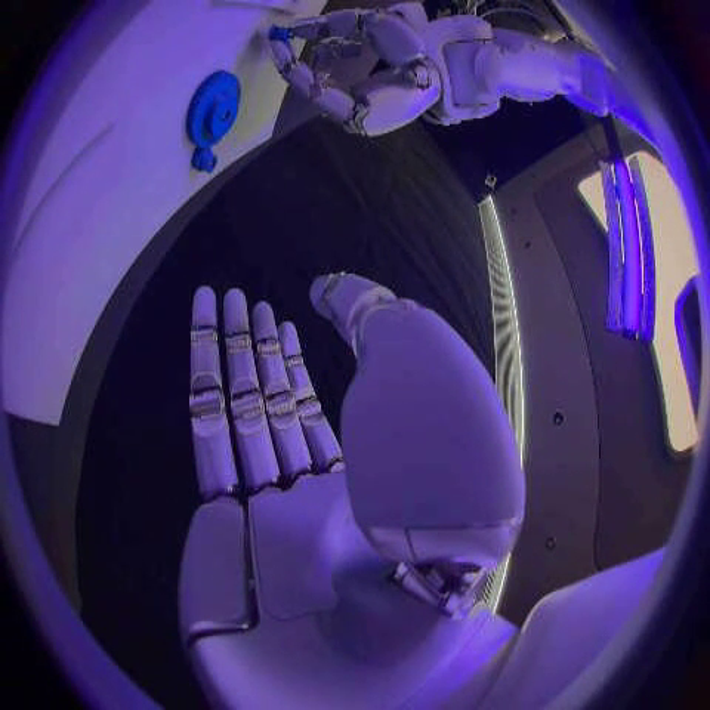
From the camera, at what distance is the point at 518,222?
1.64 meters

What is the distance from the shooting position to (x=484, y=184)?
1987mm

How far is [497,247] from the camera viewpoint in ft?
6.12

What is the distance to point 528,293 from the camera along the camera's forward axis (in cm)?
145.5

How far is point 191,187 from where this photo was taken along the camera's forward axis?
14.5 centimetres

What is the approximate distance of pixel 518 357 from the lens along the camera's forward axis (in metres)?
1.44

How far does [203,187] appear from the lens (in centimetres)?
16.7

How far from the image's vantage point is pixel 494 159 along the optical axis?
1.67 meters
